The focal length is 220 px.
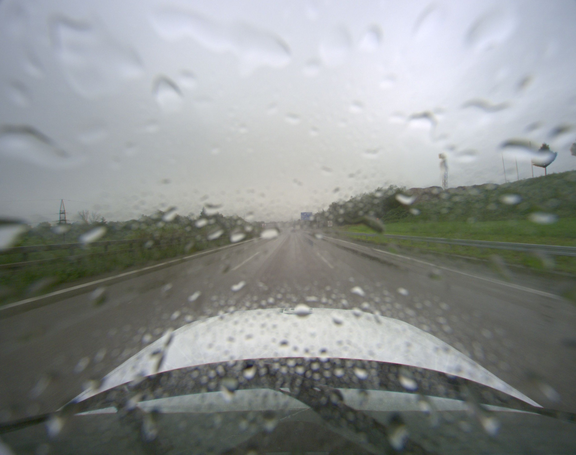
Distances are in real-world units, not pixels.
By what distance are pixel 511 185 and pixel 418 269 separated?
44.8 metres

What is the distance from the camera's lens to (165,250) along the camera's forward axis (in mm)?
11928

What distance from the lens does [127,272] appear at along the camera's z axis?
25.9 ft

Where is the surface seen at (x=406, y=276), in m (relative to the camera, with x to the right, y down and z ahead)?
(3.42, 1.48, 6.45)

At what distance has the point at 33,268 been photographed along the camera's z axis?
5.90m

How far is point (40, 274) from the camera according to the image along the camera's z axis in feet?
19.5

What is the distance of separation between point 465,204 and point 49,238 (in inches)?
2080

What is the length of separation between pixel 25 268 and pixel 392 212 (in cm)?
6349

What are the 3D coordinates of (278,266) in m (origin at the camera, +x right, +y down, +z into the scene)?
(-0.52, 1.58, 8.47)

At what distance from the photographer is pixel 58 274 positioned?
640 cm

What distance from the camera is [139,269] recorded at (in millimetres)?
8444

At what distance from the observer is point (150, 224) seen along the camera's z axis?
12.2 m

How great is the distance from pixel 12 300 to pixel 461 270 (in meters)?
12.4

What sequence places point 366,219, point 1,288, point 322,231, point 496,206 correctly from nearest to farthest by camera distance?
point 1,288 → point 496,206 → point 322,231 → point 366,219

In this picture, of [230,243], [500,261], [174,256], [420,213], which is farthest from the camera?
[420,213]

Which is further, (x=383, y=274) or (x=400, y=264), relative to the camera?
(x=400, y=264)

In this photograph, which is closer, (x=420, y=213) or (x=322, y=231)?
(x=420, y=213)

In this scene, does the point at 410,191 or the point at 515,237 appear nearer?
the point at 515,237

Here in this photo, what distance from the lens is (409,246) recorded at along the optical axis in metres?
15.7

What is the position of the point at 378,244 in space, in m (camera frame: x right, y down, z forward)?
(9.09, 1.91, 22.57)

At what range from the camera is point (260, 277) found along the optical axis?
21.7 ft

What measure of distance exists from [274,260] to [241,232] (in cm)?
2149

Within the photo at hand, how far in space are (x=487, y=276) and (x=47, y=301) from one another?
12488 mm
